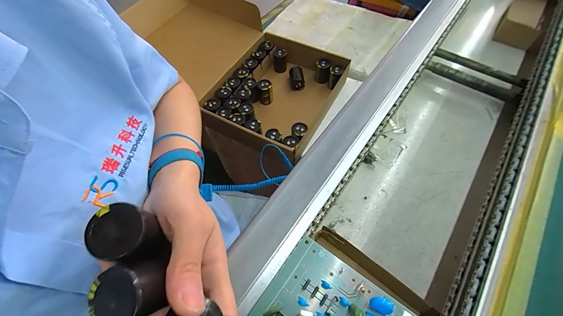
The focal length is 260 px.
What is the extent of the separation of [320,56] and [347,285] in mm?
571

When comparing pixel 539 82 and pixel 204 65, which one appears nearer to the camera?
pixel 539 82

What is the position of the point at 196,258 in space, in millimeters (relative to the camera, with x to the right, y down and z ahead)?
(-54, 64, 164)

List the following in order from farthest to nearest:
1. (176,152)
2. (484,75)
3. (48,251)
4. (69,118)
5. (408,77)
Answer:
(484,75)
(408,77)
(176,152)
(69,118)
(48,251)

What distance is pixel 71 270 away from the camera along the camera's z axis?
176mm

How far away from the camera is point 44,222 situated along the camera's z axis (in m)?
0.171

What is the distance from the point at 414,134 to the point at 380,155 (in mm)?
78

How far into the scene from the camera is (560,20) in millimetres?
436

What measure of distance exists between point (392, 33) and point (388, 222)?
66.3 centimetres

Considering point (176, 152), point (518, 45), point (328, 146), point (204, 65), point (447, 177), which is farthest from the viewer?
point (204, 65)

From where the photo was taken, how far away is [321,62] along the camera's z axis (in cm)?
64.2

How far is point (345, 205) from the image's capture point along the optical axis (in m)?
0.371

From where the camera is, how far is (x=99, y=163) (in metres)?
0.202

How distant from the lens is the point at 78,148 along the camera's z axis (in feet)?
0.634

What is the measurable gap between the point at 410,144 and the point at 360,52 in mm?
414

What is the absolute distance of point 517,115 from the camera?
0.363 metres

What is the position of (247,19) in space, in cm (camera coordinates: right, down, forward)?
(-9.0, -37.1, 69.8)

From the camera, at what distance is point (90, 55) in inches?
7.57

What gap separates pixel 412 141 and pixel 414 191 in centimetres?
9.1

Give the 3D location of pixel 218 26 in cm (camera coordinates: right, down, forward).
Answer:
(-18.4, -38.5, 75.9)

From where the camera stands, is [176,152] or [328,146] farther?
[328,146]

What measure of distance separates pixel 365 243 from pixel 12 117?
35.1 cm

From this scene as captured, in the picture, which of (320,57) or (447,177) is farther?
(320,57)
